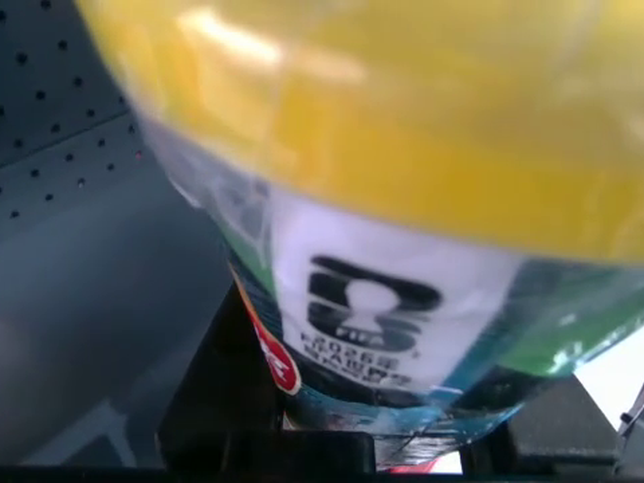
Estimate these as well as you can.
- In this picture, how far from the camera is pixel (102,231)?
[A] 163 millimetres
[B] 322 millimetres
- [B] 322 millimetres
- I'm trying to figure out how much farther back pixel (128,252) is than pixel (120,370). Any idea?
[A] 50 millimetres
[B] 32 millimetres
- [A] 50 millimetres
- Depth estimate for pixel (153,314), please.
[A] 289 millimetres
[B] 566 millimetres
[C] 75 millimetres
[D] 147 millimetres
- [A] 289 millimetres
